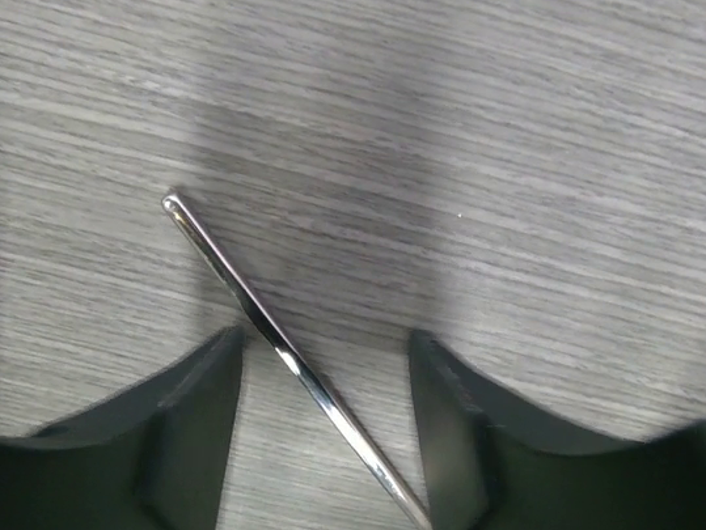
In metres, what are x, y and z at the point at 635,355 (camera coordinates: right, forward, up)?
(0.085, 0.156, -0.027)

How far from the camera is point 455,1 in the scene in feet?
0.416

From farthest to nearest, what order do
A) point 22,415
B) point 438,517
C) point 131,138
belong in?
point 22,415
point 131,138
point 438,517

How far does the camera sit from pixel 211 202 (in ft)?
0.455

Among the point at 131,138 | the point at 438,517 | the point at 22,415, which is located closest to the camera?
the point at 438,517

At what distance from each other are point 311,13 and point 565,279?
9.9 centimetres

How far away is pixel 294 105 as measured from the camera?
0.434 ft

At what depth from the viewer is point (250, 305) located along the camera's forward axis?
0.482 ft

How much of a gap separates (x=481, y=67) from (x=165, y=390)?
10.6 cm

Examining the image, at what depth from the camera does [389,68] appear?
0.429ft

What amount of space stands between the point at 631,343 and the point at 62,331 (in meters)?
0.170

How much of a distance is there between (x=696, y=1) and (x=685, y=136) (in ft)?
0.105

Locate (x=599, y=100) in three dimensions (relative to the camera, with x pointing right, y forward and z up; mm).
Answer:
(63, 135, 42)

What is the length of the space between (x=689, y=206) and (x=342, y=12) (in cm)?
10.6

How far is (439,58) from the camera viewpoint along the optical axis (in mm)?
131

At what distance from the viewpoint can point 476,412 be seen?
85 millimetres

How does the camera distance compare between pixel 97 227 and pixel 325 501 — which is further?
pixel 325 501

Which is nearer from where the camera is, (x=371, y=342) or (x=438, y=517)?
(x=438, y=517)

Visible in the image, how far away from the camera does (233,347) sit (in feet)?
0.444

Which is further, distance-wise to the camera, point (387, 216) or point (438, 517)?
point (387, 216)

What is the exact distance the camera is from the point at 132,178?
0.136 metres

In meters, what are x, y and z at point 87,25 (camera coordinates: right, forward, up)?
(-0.066, 0.125, 0.060)

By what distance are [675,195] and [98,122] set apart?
0.511 feet
